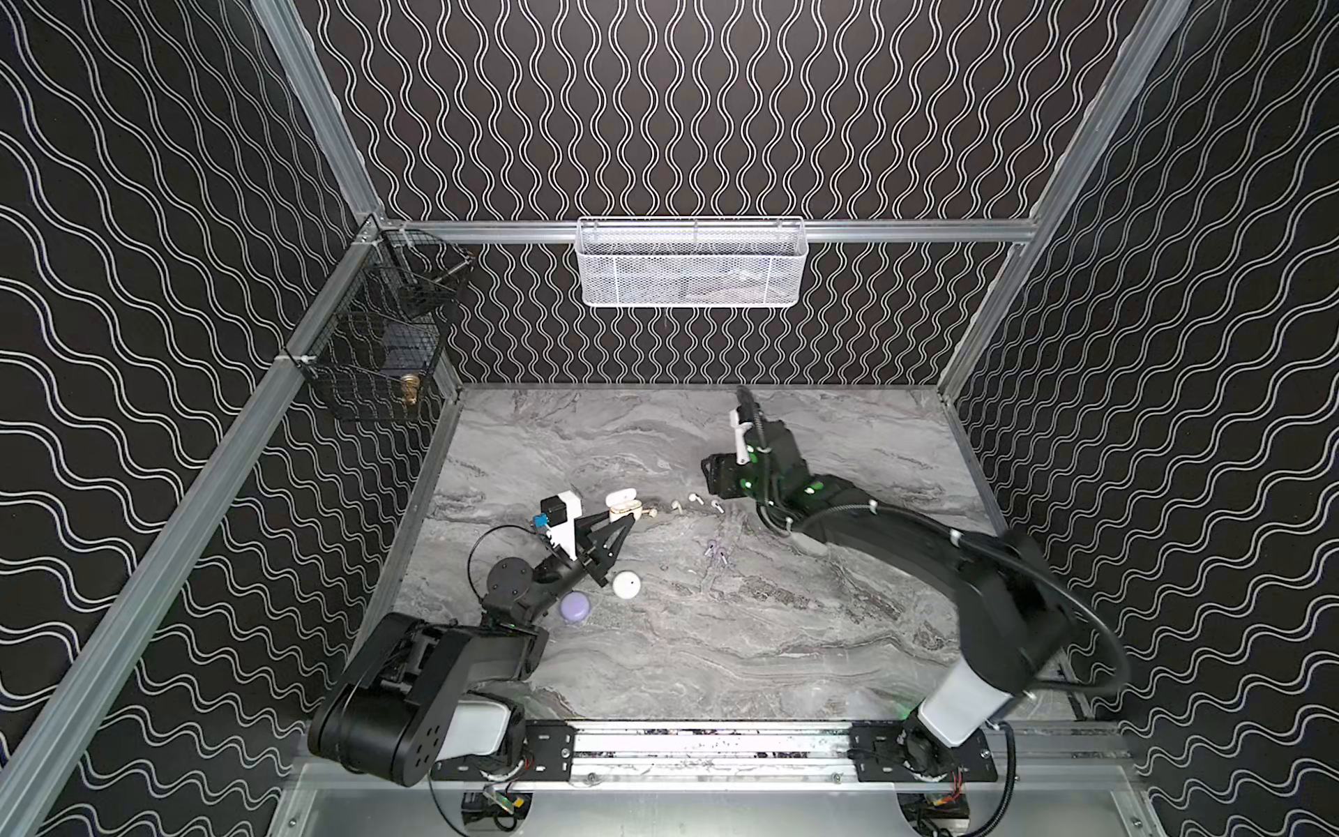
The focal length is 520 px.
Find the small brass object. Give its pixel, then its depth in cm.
(410, 383), 82.8 cm
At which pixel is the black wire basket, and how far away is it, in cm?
(376, 341), 94.8 cm
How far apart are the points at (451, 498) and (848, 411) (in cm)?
87.6
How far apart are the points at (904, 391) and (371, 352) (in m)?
1.134
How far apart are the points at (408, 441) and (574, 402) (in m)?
0.356
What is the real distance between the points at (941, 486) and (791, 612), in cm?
43.4
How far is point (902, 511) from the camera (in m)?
0.564
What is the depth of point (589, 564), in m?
0.708
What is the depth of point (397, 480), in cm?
104.4
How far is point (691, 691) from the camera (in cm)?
81.8
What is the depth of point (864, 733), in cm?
77.4
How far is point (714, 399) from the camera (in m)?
1.219
